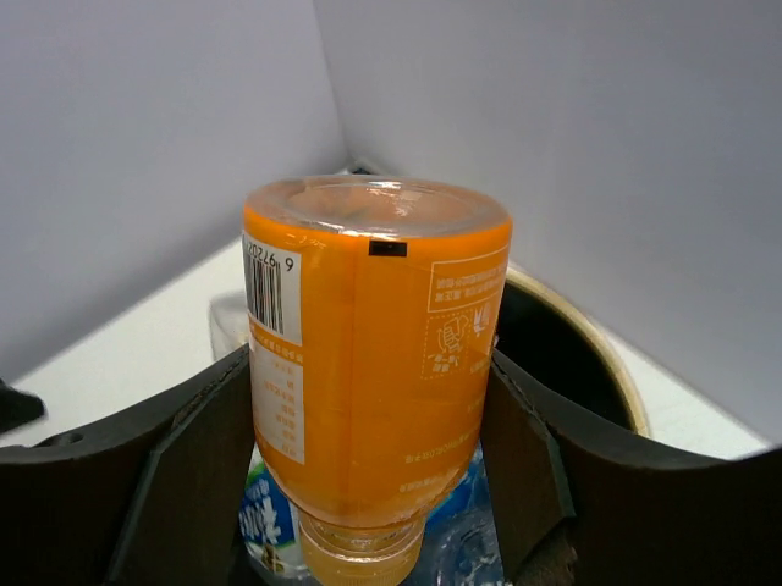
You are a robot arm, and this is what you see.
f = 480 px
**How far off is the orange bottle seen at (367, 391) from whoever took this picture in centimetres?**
about 10.1 cm

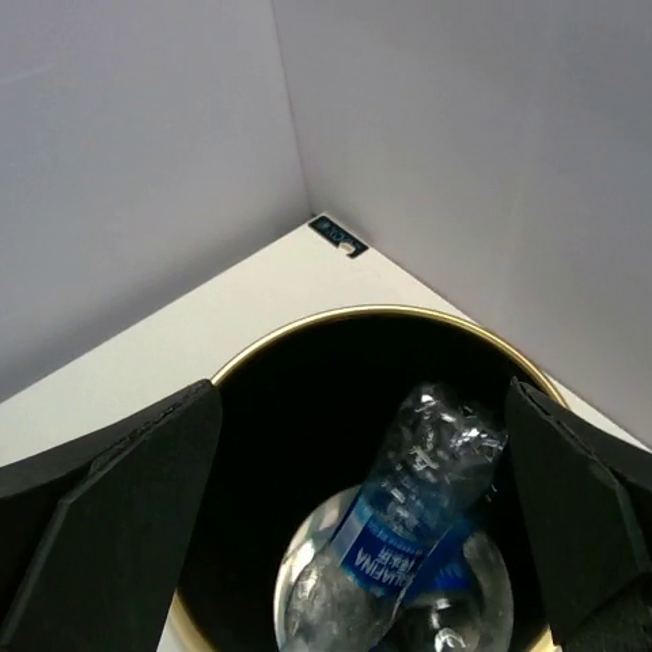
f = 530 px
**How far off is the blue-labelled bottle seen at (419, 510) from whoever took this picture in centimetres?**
about 35.9 cm

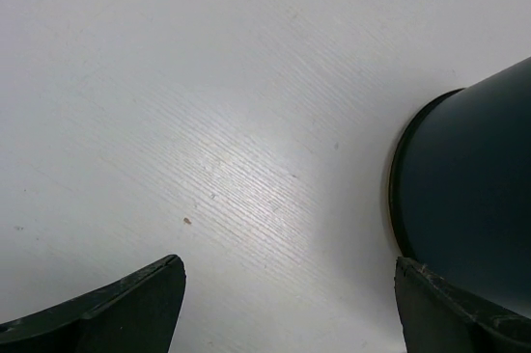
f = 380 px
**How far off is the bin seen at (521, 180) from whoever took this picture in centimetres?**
about 22.4 cm

